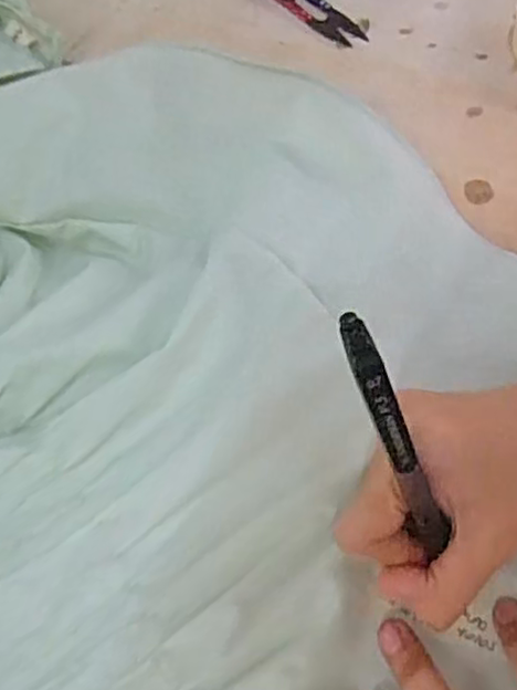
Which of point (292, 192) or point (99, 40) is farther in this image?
point (99, 40)

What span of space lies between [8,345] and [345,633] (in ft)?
0.63

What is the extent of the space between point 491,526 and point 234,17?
412mm

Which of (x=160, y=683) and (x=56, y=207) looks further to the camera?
(x=56, y=207)

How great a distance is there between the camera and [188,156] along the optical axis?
0.39m

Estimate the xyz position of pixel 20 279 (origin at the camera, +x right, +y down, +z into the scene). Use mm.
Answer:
(-113, -34, 384)

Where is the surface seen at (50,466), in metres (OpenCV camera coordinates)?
(-0.084, 0.050, 0.331)

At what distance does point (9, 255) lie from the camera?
0.39 meters

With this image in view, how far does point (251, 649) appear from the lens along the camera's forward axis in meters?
0.28

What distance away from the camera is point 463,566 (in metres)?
0.25

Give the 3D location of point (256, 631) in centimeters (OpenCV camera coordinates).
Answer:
(0.2, 10.5, 28.0)

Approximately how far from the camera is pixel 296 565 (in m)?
0.29

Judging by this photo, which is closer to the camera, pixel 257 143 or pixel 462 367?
pixel 462 367

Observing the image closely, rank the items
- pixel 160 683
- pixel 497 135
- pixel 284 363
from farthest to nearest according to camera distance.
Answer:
pixel 497 135, pixel 284 363, pixel 160 683

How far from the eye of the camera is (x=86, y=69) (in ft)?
1.27

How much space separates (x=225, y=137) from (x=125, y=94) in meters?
0.06

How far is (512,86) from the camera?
0.44 metres

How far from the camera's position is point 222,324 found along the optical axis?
33.7 cm

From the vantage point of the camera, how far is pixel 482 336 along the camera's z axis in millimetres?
339

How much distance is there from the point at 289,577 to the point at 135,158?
22.7cm

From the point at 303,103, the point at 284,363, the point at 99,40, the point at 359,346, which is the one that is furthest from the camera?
the point at 99,40

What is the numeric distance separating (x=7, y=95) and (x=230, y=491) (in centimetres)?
22.6

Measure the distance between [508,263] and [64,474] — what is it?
229mm
